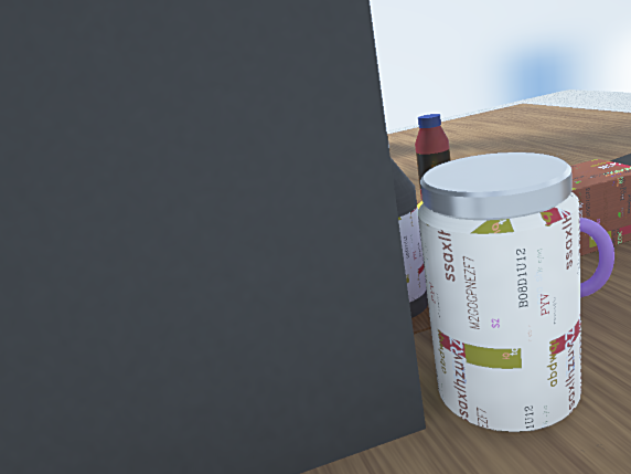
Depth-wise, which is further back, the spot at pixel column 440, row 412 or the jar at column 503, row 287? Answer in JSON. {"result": "spot at pixel column 440, row 412"}
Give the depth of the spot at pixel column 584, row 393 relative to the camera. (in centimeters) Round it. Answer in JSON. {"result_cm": 32}
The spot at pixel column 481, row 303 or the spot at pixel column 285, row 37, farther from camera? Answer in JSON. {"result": "spot at pixel column 481, row 303"}
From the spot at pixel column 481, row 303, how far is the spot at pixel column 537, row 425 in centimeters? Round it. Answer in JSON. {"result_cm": 8}
